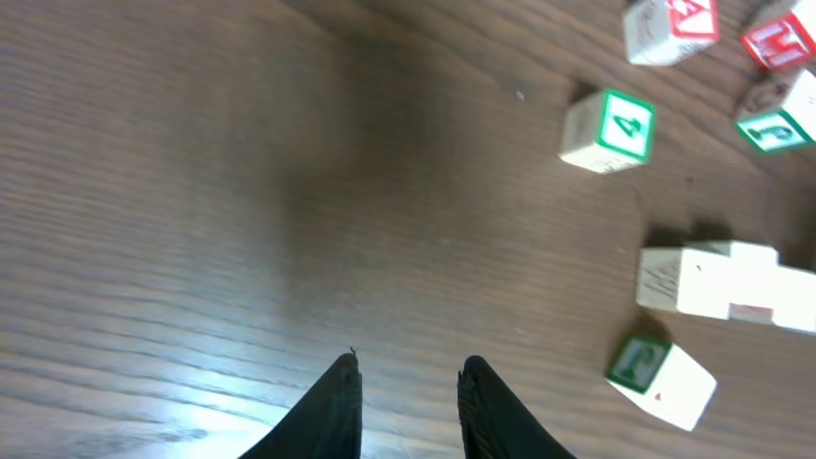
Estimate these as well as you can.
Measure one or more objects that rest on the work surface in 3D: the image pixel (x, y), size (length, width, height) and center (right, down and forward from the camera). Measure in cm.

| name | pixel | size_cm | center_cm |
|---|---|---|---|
| white cube block | [608, 130] | [3.3, 3.2, 3.0] | [9.7, -4.7, 20.7] |
| white cube block | [663, 380] | [3.5, 3.3, 3.0] | [12.4, 7.7, 20.7] |
| white cube block | [676, 279] | [3.2, 3.1, 3.0] | [14.1, 2.7, 21.4] |

